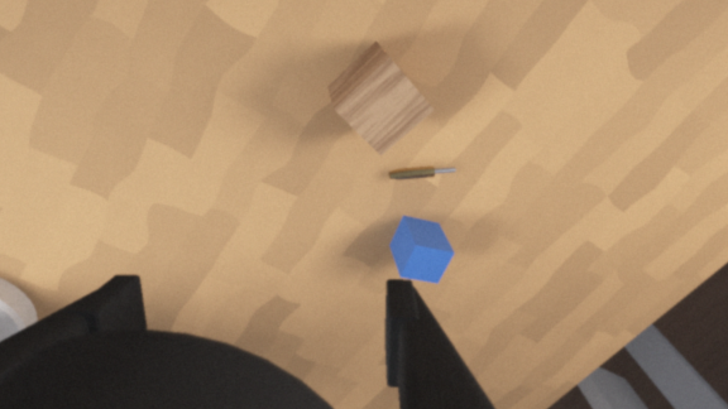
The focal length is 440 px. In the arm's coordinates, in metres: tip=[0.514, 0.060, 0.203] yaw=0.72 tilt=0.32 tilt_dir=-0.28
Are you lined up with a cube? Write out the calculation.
Cube: pixel (378, 99)
Spot straight below the gripper: (275, 83)
Offset right in the picture: about 0.062 m
Offset up in the picture: about 0.002 m
Picture right, in the arm's axes = (cos(yaw), sin(yaw)) = (cos(0.72), sin(0.72)) = (0.752, 0.659)
Picture up, in the arm's axes = (-sin(yaw), cos(yaw)) = (-0.659, 0.752)
Move = offset right * picture right + offset up * picture up = 0.062 * (0.752, 0.659) + 0.002 * (-0.659, 0.752) = (0.045, 0.042) m
New position = tip + move = (0.514, 0.060) + (0.045, 0.042) = (0.559, 0.102) m
Distance to move = sqrt(0.045^2 + 0.042^2) = 0.062 m
Lined up (within 0.02 m)? 0.062 >= 0.02, so no
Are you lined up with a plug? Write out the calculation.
Plug: pixel (418, 172)
Spot straight below the gripper: (275, 83)
Offset right in the picture: about 0.102 m
Offset up in the picture: about -0.069 m
Picture right, in the arm's axes = (cos(yaw), sin(yaw)) = (cos(0.72), sin(0.72)) = (0.752, 0.659)
Picture up, in the arm's axes = (-sin(yaw), cos(yaw)) = (-0.659, 0.752)
Move = offset right * picture right + offset up * picture up = 0.102 * (0.752, 0.659) + (-0.069) * (-0.659, 0.752) = (0.122, 0.015) m
New position = tip + move = (0.514, 0.060) + (0.122, 0.015) = (0.636, 0.075) m
Distance to move = sqrt(0.122^2 + 0.015^2) = 0.123 m
Lined up (within 0.02 m)? 0.123 >= 0.02, so no
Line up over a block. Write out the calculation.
Block: pixel (421, 250)
Spot straight below the gripper: (275, 83)
Offset right in the picture: about 0.098 m
Offset up in the picture: about -0.119 m
Picture right, in the arm's axes = (cos(yaw), sin(yaw)) = (cos(0.72), sin(0.72)) = (0.752, 0.659)
Picture up, in the arm's axes = (-sin(yaw), cos(yaw)) = (-0.659, 0.752)
Move = offset right * picture right + offset up * picture up = 0.098 * (0.752, 0.659) + (-0.119) * (-0.659, 0.752) = (0.152, -0.025) m
New position = tip + move = (0.514, 0.060) + (0.152, -0.025) = (0.666, 0.035) m
Distance to move = sqrt(0.152^2 + (-0.025)^2) = 0.154 m
Lined up before moving (within 0.02 m)? 0.154 >= 0.02, so no
